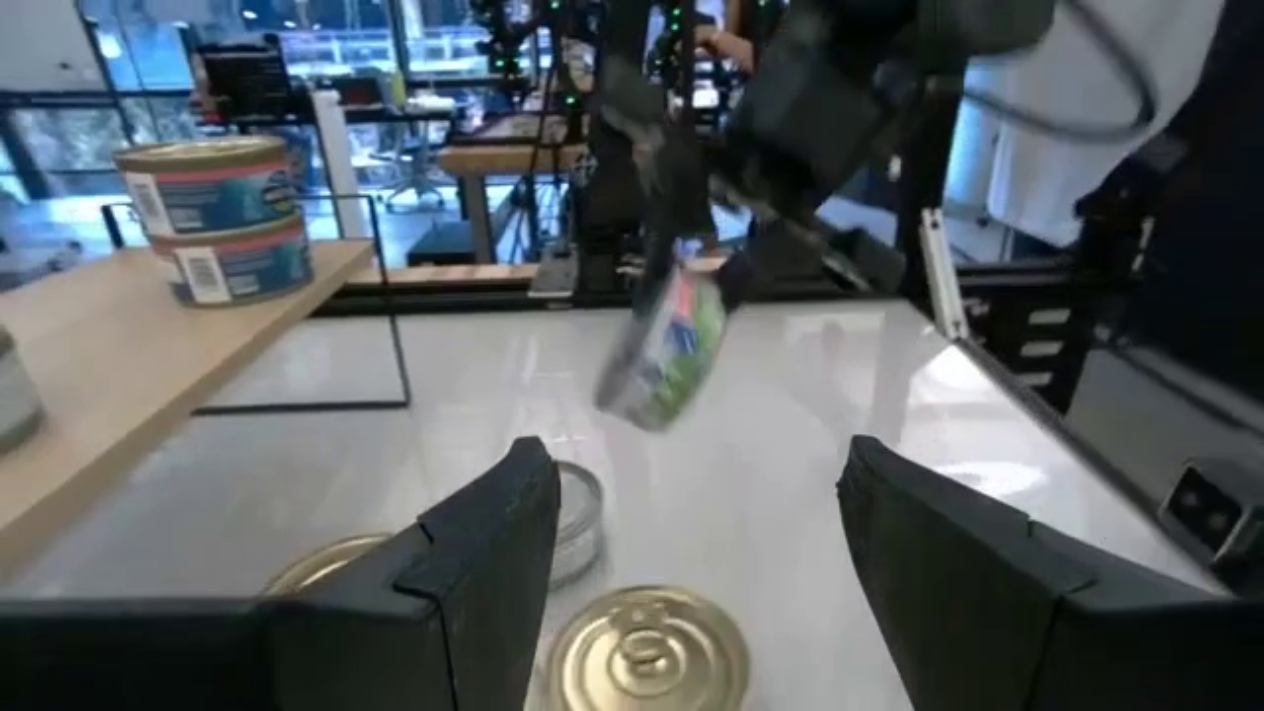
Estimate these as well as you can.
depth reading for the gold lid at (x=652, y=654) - 275 millimetres
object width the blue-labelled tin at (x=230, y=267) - 40 millimetres
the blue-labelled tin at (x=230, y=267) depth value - 361 millimetres
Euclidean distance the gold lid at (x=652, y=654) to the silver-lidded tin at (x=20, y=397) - 269 millimetres
